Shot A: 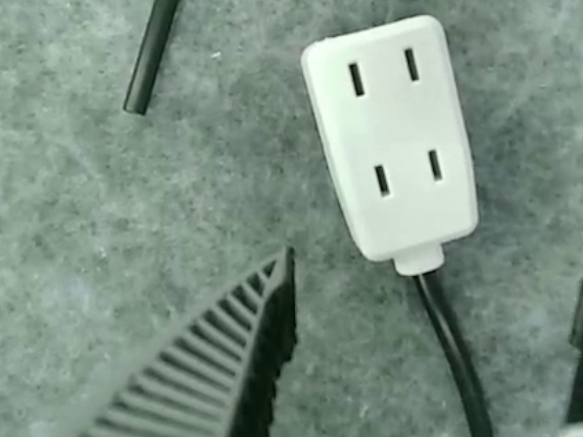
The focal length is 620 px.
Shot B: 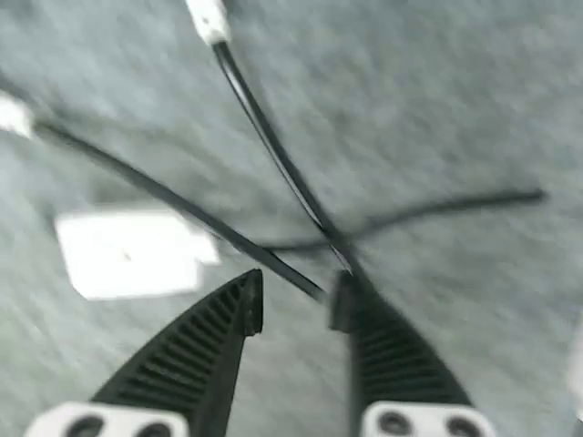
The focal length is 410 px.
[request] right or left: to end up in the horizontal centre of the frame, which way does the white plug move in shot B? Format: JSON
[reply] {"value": "right"}
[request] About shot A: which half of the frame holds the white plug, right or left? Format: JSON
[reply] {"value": "right"}
